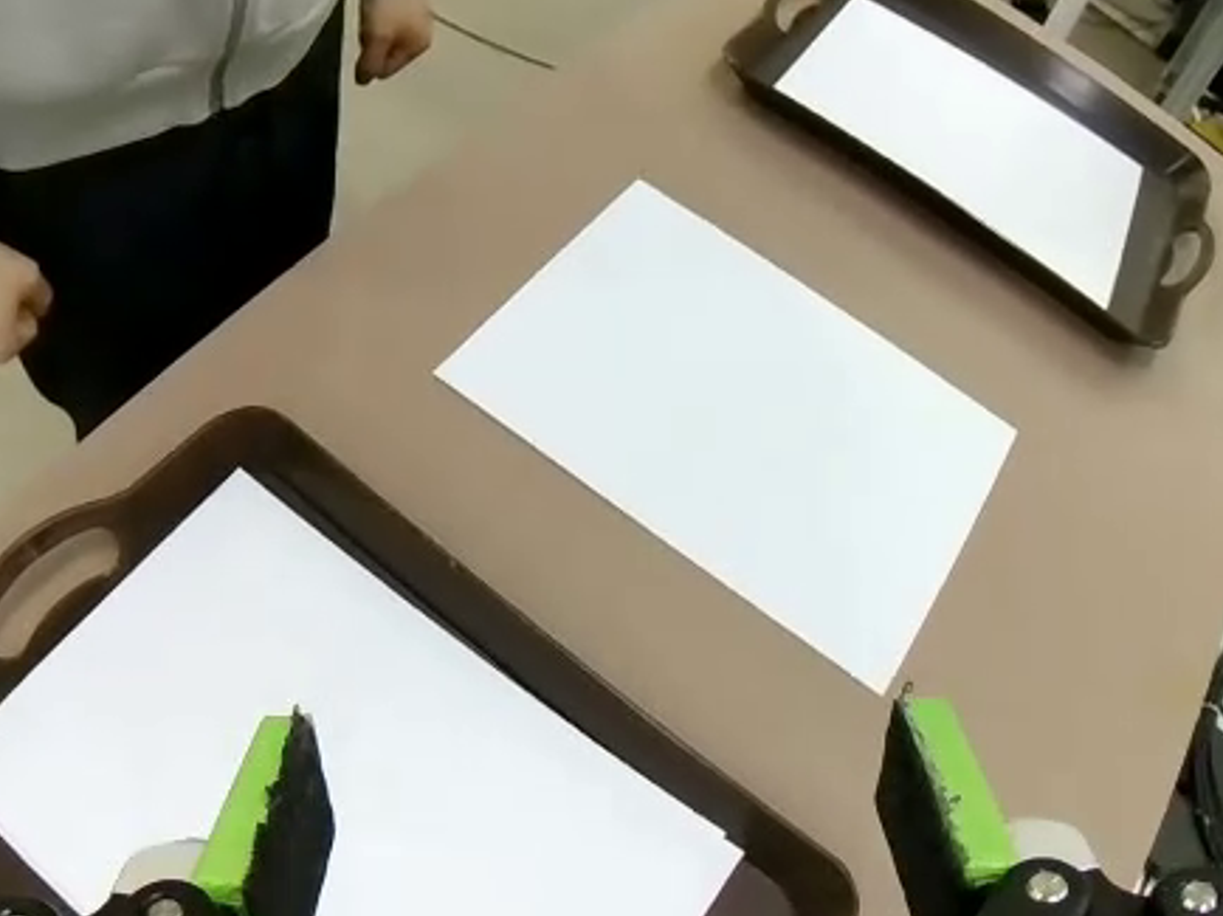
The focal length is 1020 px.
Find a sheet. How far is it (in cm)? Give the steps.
Location: (779, 441)
Opposite edges: (536, 275), (955, 566)
Span in pixels = sqrt((955 - 536)^2 + (566 - 275)^2) = 510 px
Physical span ≈ 29.7 cm
Distance = focal length * physical span / span in pixels = 1020 * 29.7 / 510 = 59.4 cm
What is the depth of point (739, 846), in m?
0.439
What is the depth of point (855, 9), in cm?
81.5
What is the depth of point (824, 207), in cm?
67.9
